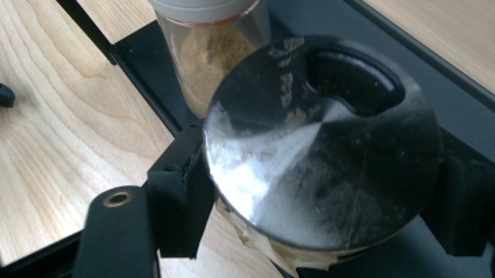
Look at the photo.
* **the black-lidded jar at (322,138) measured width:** 0.056 m
